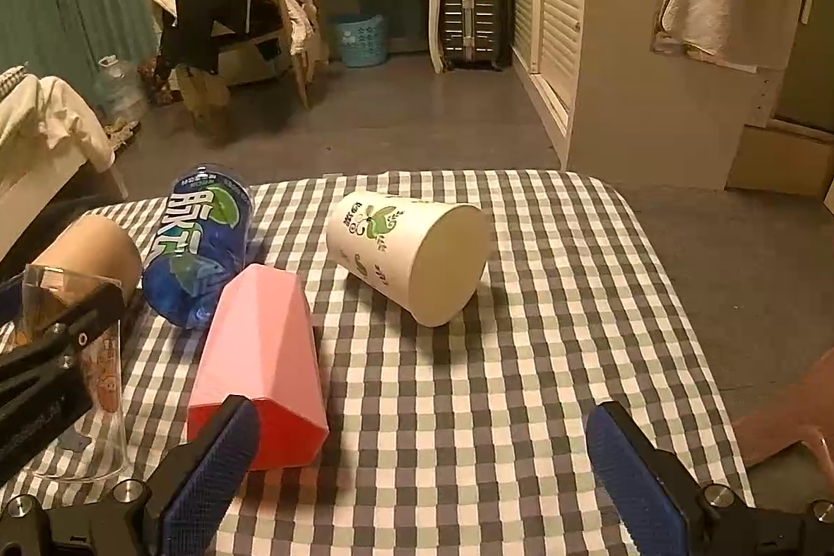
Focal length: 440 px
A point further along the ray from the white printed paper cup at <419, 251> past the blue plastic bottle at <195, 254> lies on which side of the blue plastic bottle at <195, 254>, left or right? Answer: left
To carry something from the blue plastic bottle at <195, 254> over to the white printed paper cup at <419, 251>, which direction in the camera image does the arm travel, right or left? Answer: right
